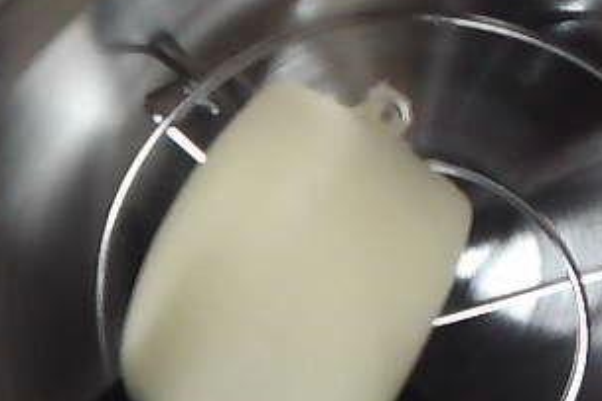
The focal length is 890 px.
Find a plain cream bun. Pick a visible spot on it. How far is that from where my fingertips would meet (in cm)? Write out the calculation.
Where the fingertips would meet: at (261, 379), depth ≈ 12.3 cm
Plain cream bun: at (287, 326), depth ≈ 10.5 cm
Forward = object depth − fingertip depth = 10.5 − 12.3 = -1.8 cm
Right of the fingertips ≈ 0.3 cm
Down from the fingertips ≈ -1.1 cm
Straight-line distance = √(forward² + right² + down²) = √((-1.8)² + 0.3² + (-1.1)²) = 2.1 cm
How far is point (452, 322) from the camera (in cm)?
17.9
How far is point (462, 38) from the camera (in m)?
0.15
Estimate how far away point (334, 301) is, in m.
0.10
